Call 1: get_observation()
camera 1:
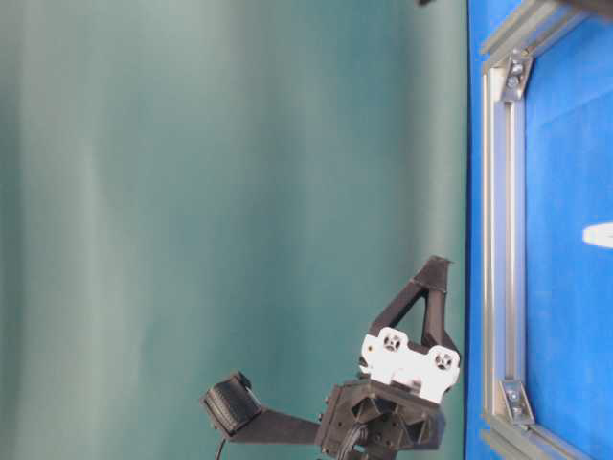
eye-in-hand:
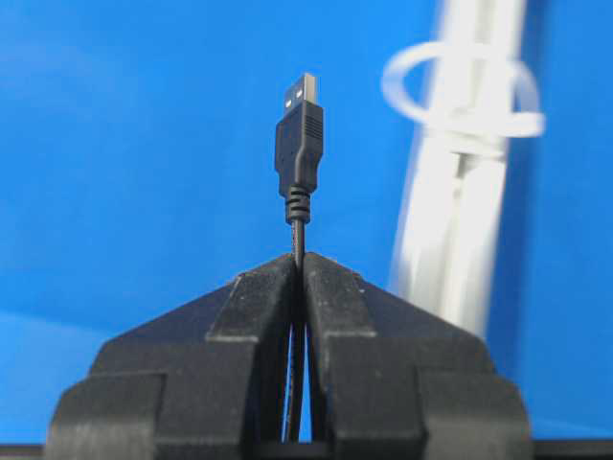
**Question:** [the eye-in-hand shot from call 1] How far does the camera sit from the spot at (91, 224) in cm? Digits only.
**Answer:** 25.4

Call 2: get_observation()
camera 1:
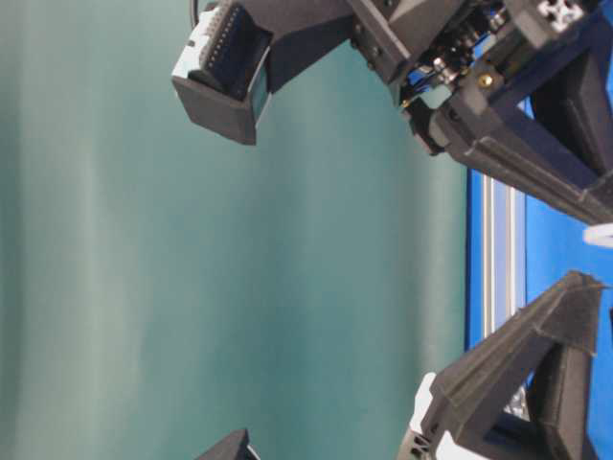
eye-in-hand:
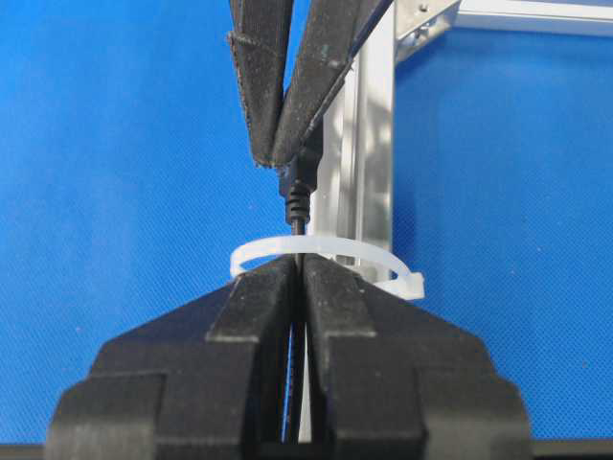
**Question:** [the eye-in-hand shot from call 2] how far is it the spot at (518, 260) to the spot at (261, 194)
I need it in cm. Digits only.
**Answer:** 10.4

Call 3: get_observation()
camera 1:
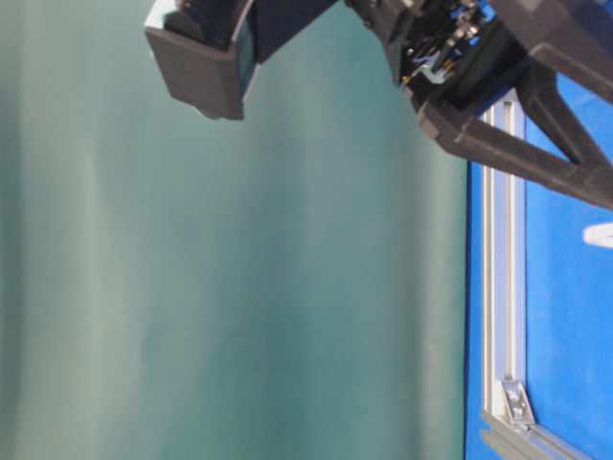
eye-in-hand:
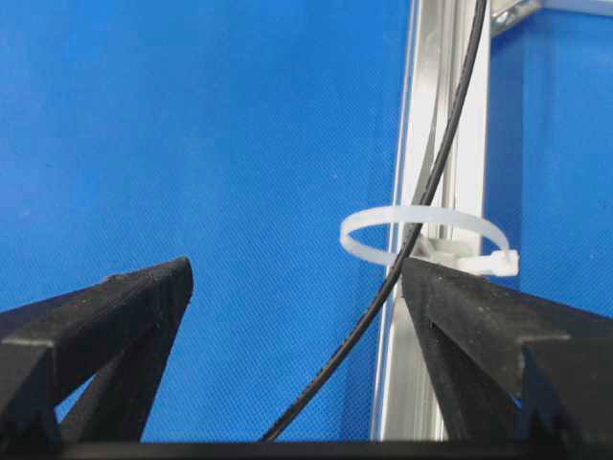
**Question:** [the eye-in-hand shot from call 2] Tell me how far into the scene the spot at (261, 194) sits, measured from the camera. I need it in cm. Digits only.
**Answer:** 25.1

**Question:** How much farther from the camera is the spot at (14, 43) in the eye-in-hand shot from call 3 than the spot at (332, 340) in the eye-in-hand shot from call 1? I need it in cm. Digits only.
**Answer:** 18.3

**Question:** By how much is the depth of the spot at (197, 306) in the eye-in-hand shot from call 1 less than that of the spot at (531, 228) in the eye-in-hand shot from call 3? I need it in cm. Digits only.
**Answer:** 13.7

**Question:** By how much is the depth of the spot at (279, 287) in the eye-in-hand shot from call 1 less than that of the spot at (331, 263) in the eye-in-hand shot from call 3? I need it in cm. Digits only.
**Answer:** 11.8

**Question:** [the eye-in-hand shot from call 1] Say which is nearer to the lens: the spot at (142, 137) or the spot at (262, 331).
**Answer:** spot at (262, 331)

